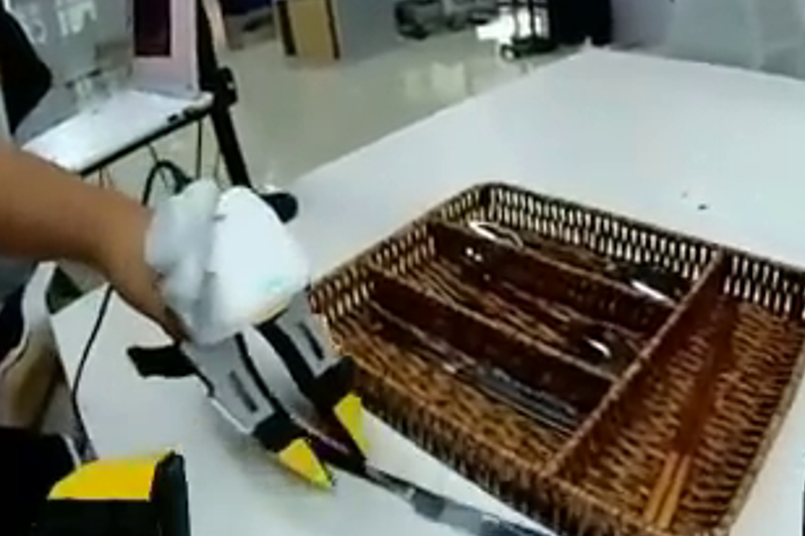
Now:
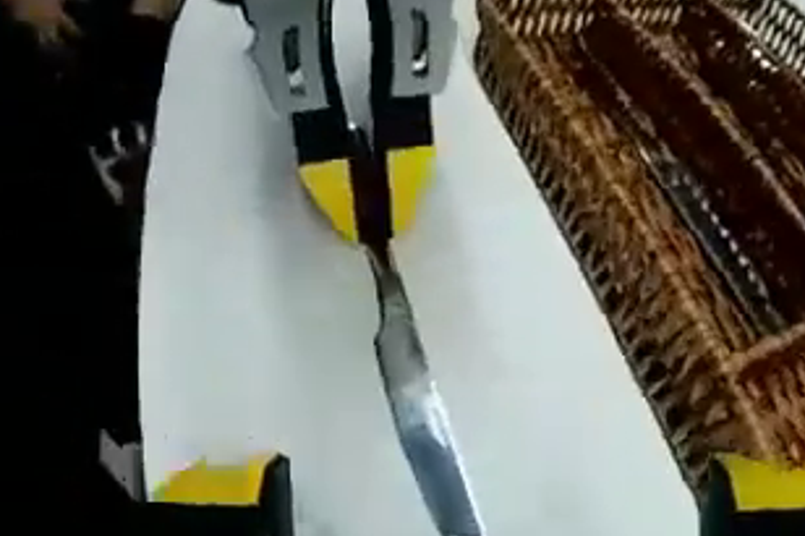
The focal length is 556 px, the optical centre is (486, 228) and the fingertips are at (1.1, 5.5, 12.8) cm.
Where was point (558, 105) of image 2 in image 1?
[371, 372]
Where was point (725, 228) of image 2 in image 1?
[526, 386]
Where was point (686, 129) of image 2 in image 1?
[470, 334]
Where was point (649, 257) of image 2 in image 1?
[470, 440]
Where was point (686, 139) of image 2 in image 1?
[473, 341]
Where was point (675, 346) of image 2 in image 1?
[516, 478]
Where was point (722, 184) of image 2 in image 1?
[510, 358]
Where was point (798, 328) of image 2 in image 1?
[584, 425]
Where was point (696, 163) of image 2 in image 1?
[487, 353]
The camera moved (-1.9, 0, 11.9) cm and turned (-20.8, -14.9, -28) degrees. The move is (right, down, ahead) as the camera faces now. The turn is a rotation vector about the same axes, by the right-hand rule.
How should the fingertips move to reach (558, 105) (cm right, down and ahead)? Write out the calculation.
Match in image 1: (371, 372)
Lens distortion: too large to triangulate
Estimated depth ≈ 24.5 cm
Right of the camera = (x - centre x) * depth / focal length = (558 - 486) * 24.5 / 556 = 3.2 cm
Down from the camera = (y - centre y) * depth / focal length = (105 - 228) * 24.5 / 556 = -5.4 cm
Offset = (right, down, depth) - fingertips = (3.2, -5.4, 24.5) - (1.1, 5.5, 12.8) = (2.1, -10.9, 11.7) cm
Would closing now pinch that exact spot? no
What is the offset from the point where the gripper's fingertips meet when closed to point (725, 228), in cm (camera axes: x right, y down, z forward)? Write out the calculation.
Match in image 1: (526, 386)
Lens distortion: too large to triangulate
Estimated depth ≈ 26.5 cm
Right of the camera ≈ 12.2 cm
Down from the camera ≈ 0.0 cm
Offset = (right, down, depth) - fingertips = (12.2, 0.0, 26.5) - (1.1, 5.5, 12.8) = (11.1, -5.5, 13.7) cm
Would closing now pinch that exact spot? no
